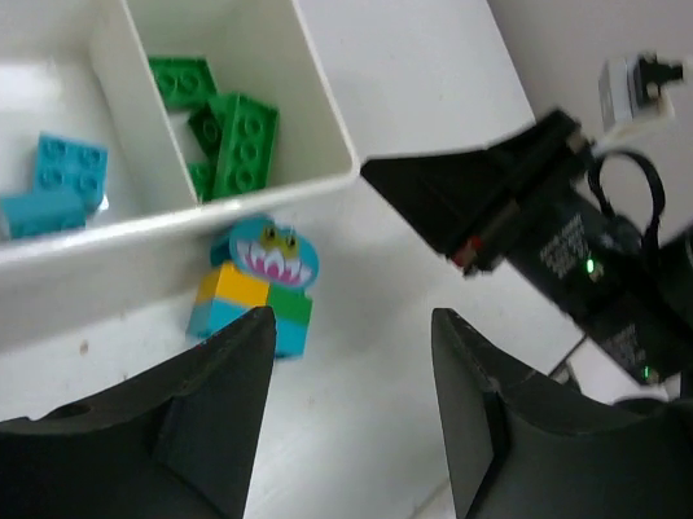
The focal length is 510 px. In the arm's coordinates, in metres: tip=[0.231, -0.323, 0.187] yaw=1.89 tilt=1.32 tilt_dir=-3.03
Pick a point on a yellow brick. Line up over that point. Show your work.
Yellow brick: pixel (226, 282)
Where the gripper would land: (168, 381)
Error right in the image ≈ 0.015 m
Error up in the image ≈ 0.053 m
Image right, in the arm's axes = (cos(yaw), sin(yaw)) = (cos(1.89), sin(1.89)) = (-0.314, 0.949)
Image up, in the arm's axes = (-sin(yaw), cos(yaw)) = (-0.949, -0.314)
Move = error right · image right + error up · image up = 0.015 · (-0.314, 0.949) + 0.053 · (-0.949, -0.314) = (-0.055, -0.002) m
Target = tip + move = (0.231, -0.323) + (-0.055, -0.002) = (0.176, -0.325) m
Distance to move = √((-0.055)² + (-0.002)²) = 0.055 m
Lined up already (within 0.02 m)? 0.055 ≥ 0.02, so no
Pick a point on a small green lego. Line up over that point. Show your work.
Small green lego: pixel (202, 171)
Where the gripper would land: (168, 381)
Error right in the image ≈ -0.005 m, ignoring height (the point only appears right of the landing spot because of the viewpoint)
Error up in the image ≈ 0.120 m
Image right, in the arm's axes = (cos(yaw), sin(yaw)) = (cos(1.89), sin(1.89)) = (-0.314, 0.949)
Image up, in the arm's axes = (-sin(yaw), cos(yaw)) = (-0.949, -0.314)
Move = error right · image right + error up · image up = -0.005 · (-0.314, 0.949) + 0.120 · (-0.949, -0.314) = (-0.112, -0.042) m
Target = tip + move = (0.231, -0.323) + (-0.112, -0.042) = (0.119, -0.365) m
Distance to move = √((-0.112)² + (-0.042)²) = 0.120 m
Lined up already (within 0.02 m)? 0.120 ≥ 0.02, so no
